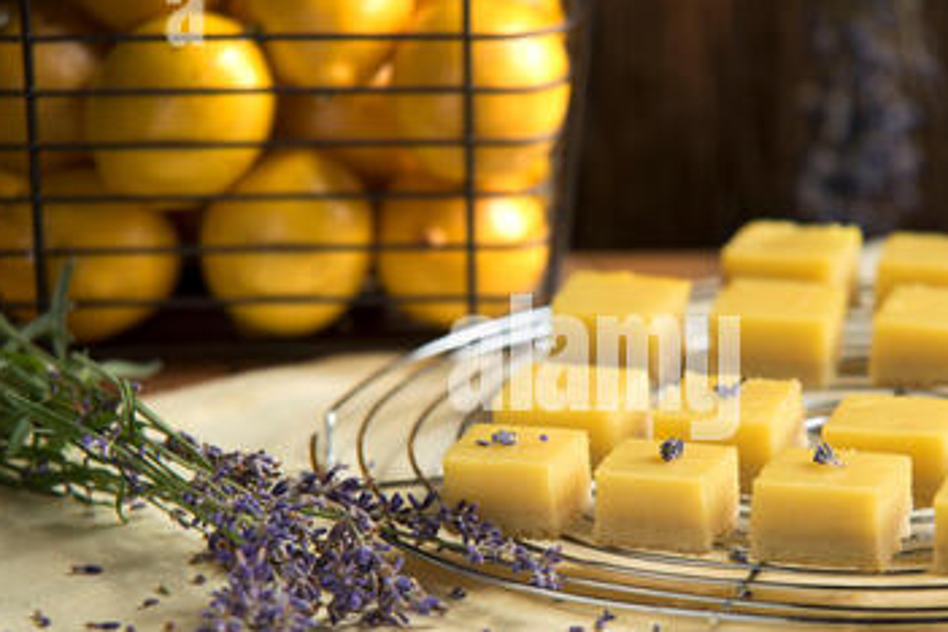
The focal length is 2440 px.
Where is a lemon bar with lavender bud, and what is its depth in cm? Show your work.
Position in the image: (735, 417)
Opposite edges: (654, 409), (803, 425)
Apparent span = √((803 − 654)² + (425 − 409)²) = 150 px
True span ≈ 4.2 cm
Distance from the camera = focal length × true span ÷ apparent span = 2440 × 4.2 ÷ 150 = 68.3 cm
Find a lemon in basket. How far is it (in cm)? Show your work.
Position in the image: (182, 112)
Opposite edges: (101, 174), (260, 52)
Apparent span = √((260 − 101)² + (174 − 52)²) = 200 px
True span ≈ 6.2 cm
Distance from the camera = focal length × true span ÷ apparent span = 2440 × 6.2 ÷ 200 = 75.6 cm
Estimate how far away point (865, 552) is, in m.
0.629
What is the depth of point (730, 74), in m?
0.996
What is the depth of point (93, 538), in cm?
65.8
